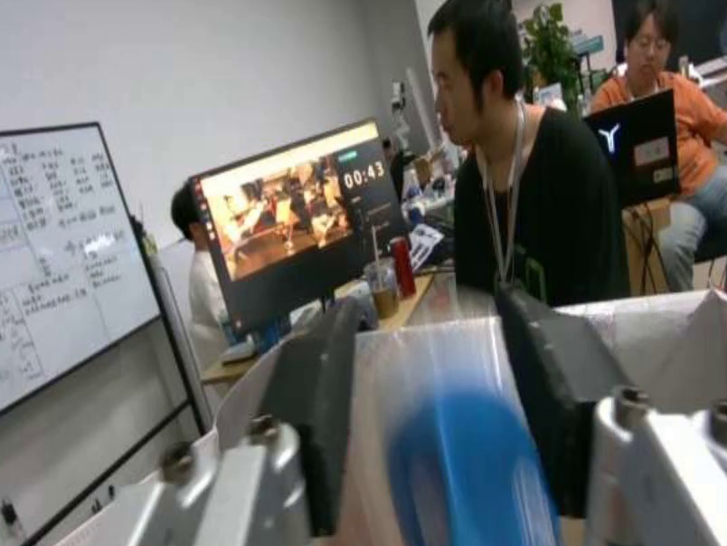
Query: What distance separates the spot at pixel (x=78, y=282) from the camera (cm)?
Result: 236 centimeters
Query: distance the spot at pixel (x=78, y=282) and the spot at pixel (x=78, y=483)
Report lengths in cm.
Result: 82 centimeters
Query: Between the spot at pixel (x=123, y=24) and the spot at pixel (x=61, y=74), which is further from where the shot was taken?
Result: The spot at pixel (x=123, y=24)
